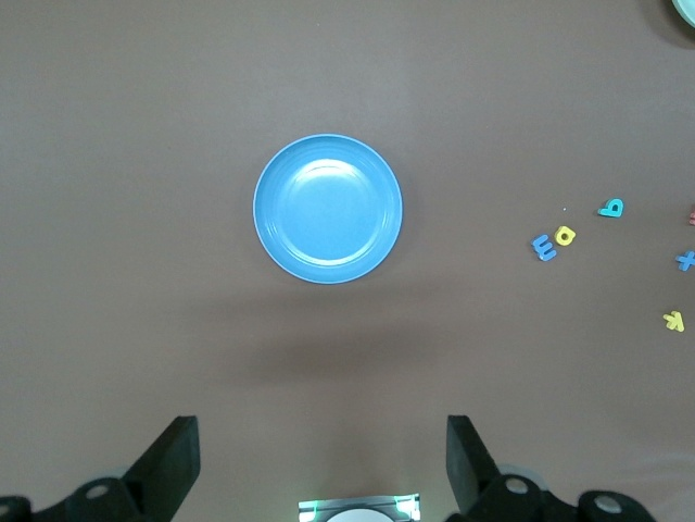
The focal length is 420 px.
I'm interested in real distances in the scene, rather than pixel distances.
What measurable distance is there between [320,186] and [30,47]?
400 mm

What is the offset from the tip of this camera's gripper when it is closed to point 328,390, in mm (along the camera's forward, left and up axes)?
(465, 23, -125)

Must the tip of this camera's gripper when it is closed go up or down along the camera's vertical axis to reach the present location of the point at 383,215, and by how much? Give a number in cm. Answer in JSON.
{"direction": "up", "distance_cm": 13.0}

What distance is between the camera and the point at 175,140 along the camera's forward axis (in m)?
0.554

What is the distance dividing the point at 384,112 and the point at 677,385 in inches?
24.36

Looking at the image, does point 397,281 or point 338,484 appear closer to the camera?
point 397,281

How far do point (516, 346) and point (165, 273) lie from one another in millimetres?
521

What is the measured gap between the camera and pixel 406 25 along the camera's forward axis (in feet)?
1.778

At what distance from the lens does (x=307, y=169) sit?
0.564 m

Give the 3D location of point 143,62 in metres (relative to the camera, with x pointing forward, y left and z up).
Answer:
(0.534, 0.265, 0.260)

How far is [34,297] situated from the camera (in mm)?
582

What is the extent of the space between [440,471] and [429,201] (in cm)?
42.2

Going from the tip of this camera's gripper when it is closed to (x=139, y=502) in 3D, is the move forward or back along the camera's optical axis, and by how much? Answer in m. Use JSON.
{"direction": "back", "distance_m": 0.055}

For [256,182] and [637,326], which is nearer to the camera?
[256,182]

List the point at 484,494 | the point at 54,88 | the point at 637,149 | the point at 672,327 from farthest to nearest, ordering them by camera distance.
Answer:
the point at 672,327 > the point at 637,149 > the point at 54,88 > the point at 484,494

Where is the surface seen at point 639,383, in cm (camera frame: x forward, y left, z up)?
(65.3, -45.1, -18.4)

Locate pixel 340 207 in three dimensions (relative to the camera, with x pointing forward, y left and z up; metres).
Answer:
(0.575, 0.014, 0.080)

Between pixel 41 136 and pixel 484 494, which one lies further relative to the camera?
pixel 41 136

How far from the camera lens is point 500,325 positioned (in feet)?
2.048

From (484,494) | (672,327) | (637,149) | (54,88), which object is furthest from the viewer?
(672,327)

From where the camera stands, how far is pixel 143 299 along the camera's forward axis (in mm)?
591

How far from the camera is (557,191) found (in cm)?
59.5

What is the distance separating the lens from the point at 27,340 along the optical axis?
0.593 meters

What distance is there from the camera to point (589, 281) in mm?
621

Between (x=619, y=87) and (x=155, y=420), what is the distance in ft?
2.671

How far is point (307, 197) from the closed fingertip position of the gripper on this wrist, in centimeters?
43.7

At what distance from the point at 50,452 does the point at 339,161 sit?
60.8 cm
